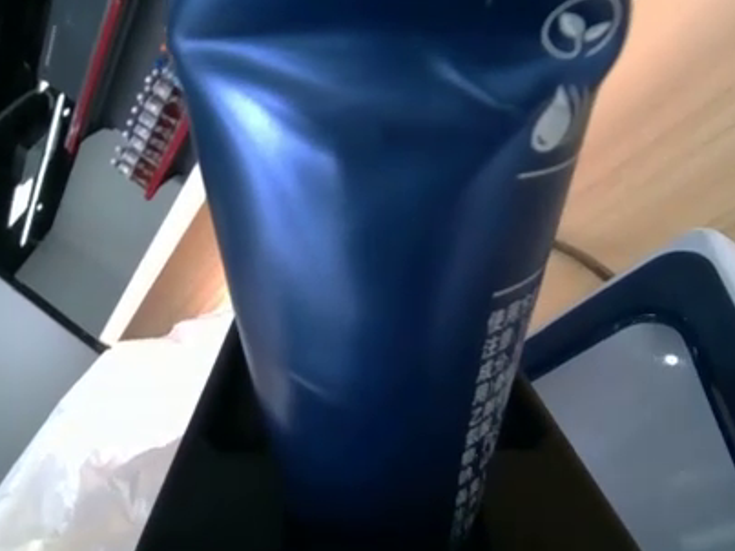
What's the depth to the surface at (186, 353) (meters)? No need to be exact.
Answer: 0.34 meters
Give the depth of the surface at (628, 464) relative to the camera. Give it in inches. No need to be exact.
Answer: 5 inches
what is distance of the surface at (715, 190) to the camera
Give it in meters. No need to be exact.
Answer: 0.25 meters
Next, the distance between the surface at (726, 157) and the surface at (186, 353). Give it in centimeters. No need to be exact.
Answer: 28 centimeters
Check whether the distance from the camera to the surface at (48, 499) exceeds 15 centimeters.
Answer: yes
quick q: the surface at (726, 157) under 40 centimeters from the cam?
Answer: yes
